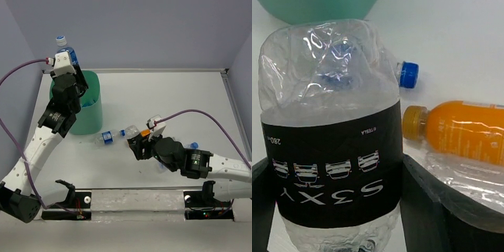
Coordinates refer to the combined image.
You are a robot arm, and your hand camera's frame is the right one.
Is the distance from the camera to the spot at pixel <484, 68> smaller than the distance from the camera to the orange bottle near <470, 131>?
no

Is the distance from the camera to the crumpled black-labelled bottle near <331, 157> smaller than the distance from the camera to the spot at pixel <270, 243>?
yes

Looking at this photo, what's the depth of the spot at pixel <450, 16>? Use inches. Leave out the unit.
16.8

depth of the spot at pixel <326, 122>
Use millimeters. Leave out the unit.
109

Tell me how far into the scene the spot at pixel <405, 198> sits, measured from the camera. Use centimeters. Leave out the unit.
13.2

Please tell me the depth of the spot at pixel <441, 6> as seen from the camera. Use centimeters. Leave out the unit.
43.3

